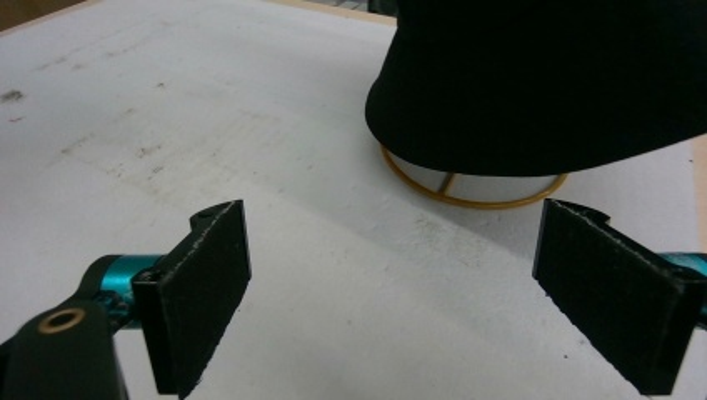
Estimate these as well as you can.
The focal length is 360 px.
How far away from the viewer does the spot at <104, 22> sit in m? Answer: approximately 0.518 metres
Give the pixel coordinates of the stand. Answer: <466, 194>
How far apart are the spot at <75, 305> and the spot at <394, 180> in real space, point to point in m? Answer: approximately 0.238 metres
